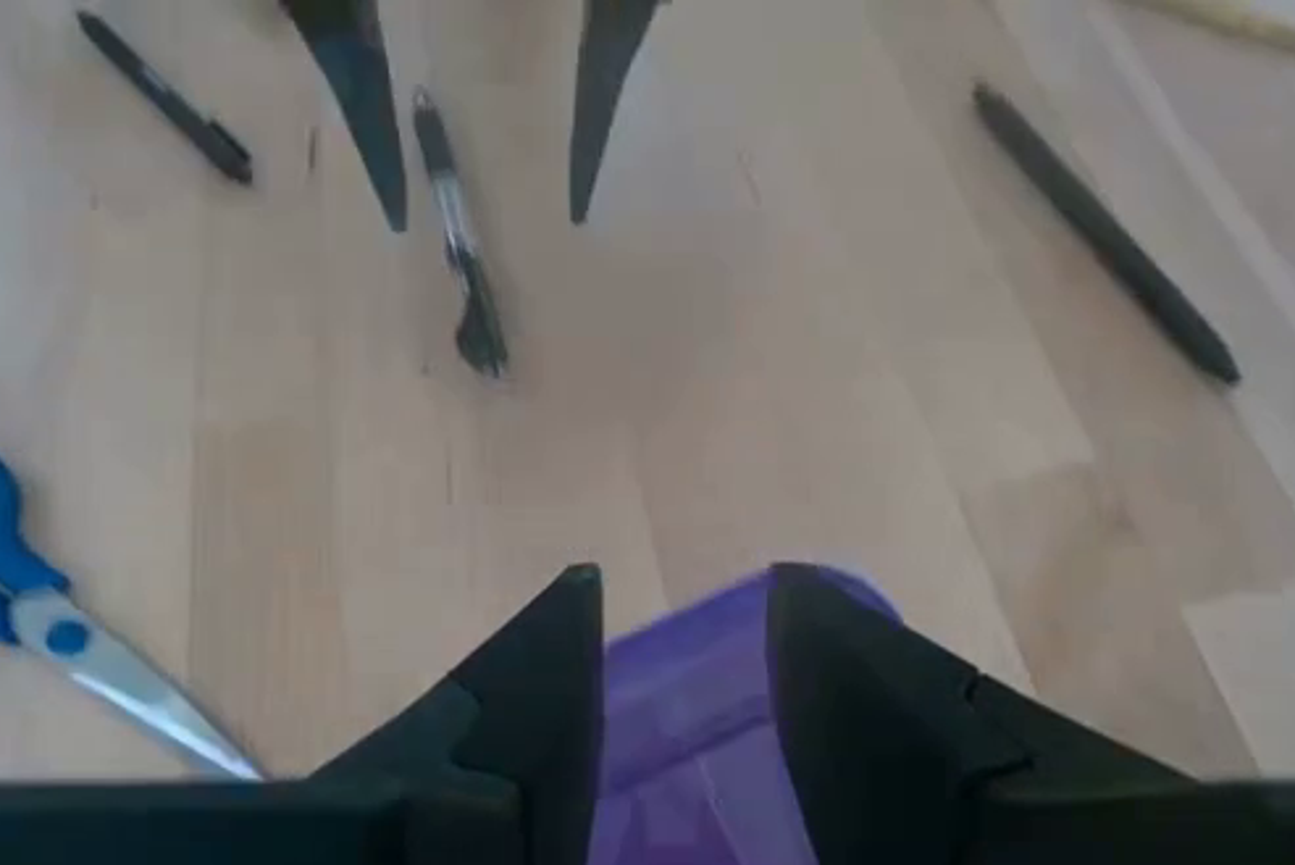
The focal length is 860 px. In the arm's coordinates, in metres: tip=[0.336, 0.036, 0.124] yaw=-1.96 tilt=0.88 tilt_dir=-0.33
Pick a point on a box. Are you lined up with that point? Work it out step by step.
Box: pixel (686, 763)
Where the gripper would land if lowered vertically: (693, 797)
Offset right in the image ≈ -0.002 m
Offset up in the image ≈ 0.009 m
Image right, in the arm's axes = (cos(yaw), sin(yaw)) = (cos(-1.96), sin(-1.96)) = (-0.379, -0.925)
Image up, in the arm's axes = (-sin(yaw), cos(yaw)) = (0.925, -0.379)
Move = offset right * image right + offset up * image up = -0.002 * (-0.379, -0.925) + 0.009 * (0.925, -0.379) = (0.009, -0.002) m
Target = tip + move = (0.336, 0.036) + (0.009, -0.002) = (0.345, 0.034) m
Distance to move = sqrt(0.009^2 + (-0.002)^2) = 0.009 m
Lined up (within 0.02 m)? 0.009 < 0.02, so yes
